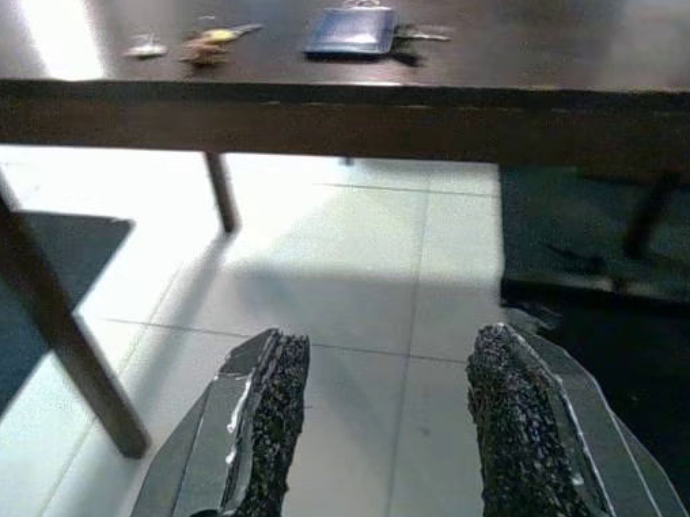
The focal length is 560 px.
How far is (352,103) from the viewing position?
0.452 meters

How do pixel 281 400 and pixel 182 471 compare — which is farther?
pixel 281 400

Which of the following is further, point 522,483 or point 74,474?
point 74,474

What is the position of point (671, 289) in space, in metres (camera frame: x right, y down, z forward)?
(0.660, 0.064, 1.133)

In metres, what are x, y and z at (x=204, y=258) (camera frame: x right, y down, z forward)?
(-0.369, 0.001, 1.446)

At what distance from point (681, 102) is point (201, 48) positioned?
1.294ft

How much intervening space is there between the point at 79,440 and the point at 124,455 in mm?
121

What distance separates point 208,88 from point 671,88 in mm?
354

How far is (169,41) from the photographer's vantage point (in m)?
0.526

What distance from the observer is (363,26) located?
510 mm

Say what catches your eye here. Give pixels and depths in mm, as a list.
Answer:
- wallet (351, 31): 504 mm
- keys (208, 44): 514 mm

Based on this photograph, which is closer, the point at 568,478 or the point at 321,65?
the point at 568,478

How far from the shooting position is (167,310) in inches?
51.57

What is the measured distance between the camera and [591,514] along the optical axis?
6.5 centimetres

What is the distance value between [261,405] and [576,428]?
44 millimetres

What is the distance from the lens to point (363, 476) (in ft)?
3.106

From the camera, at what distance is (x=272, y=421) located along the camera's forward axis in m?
0.086

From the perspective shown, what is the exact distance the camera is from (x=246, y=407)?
80 mm
